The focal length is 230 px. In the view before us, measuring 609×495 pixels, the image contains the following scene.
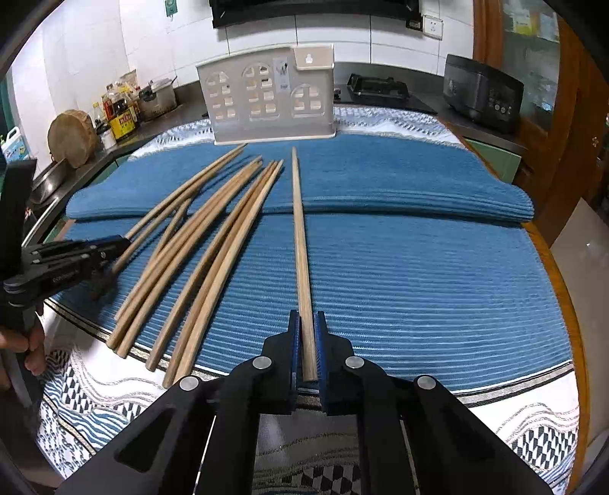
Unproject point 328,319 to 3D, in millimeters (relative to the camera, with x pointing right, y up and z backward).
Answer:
(15, -36, -139)

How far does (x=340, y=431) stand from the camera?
0.310 feet

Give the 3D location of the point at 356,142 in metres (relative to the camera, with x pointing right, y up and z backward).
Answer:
(0.071, 0.157, -0.284)

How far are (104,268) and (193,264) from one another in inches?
4.28

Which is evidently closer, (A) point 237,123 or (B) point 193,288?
(B) point 193,288

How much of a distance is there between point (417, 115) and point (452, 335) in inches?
17.88

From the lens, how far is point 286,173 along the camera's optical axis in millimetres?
236

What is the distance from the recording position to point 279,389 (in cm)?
7.0

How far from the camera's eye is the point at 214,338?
0.134m

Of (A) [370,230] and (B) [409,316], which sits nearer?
(B) [409,316]

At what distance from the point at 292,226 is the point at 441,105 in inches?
34.77

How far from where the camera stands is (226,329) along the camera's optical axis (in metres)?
0.138

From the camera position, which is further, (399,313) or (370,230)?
(370,230)

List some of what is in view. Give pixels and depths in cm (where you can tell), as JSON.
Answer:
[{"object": "black appliance", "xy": [483, 91]}, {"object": "patterned white-and-blue cloth", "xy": [514, 419]}, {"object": "pot", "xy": [160, 100], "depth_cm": 76.1}, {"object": "holder", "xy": [267, 103], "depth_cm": 26.4}]

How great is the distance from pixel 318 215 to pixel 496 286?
0.164m

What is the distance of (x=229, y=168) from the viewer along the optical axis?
261mm

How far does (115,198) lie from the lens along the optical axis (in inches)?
9.64

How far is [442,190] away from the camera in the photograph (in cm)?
18.8
